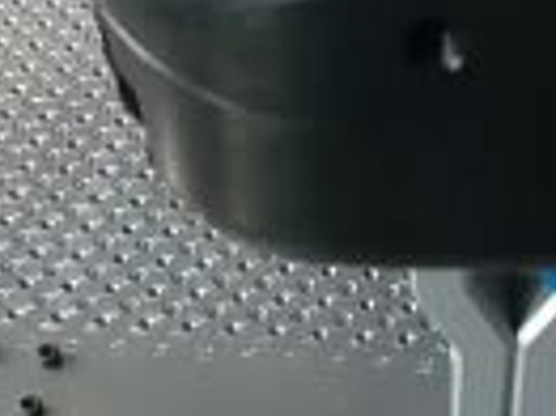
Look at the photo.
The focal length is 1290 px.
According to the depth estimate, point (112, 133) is 28 in from the camera.
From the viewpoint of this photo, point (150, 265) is 25 in away.
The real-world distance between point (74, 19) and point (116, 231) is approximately 7 in.
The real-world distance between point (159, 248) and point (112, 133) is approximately 4 in.
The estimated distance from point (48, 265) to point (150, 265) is 2 in.
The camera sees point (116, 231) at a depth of 25 in.
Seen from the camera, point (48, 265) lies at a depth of 25 in.
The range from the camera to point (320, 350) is 23 in.
